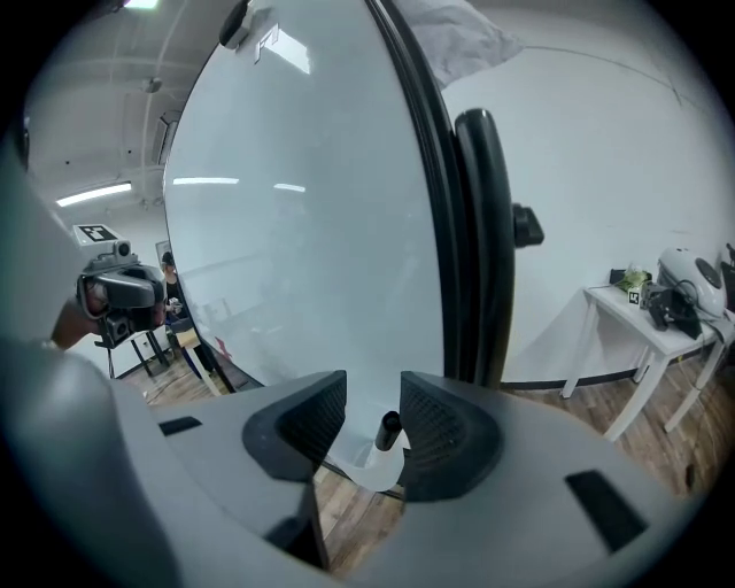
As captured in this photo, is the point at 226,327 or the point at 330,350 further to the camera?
the point at 226,327

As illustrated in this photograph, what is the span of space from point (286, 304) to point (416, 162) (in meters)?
0.186

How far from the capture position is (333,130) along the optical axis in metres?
0.100

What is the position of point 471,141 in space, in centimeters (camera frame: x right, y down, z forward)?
(4.8, -7.1, 6.0)

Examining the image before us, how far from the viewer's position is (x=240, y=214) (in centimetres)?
17.9

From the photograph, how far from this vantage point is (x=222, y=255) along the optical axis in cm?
23.8

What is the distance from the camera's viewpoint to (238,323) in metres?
0.292

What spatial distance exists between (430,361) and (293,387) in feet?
0.341

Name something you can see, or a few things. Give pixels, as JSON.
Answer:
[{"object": "dark marker", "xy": [387, 430]}, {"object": "small white holder", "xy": [371, 469]}]

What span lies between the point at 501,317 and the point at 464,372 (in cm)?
5.3

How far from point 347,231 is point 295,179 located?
0.071 meters

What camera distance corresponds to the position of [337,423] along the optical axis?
8.3cm

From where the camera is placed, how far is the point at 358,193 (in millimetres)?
111

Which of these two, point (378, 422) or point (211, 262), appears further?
point (211, 262)

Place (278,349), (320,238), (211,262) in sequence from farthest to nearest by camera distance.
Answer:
1. (211,262)
2. (278,349)
3. (320,238)

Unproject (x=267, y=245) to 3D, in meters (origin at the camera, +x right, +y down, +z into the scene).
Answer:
(-0.114, -0.050, 0.172)

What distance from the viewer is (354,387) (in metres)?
0.186

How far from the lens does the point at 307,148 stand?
0.374ft
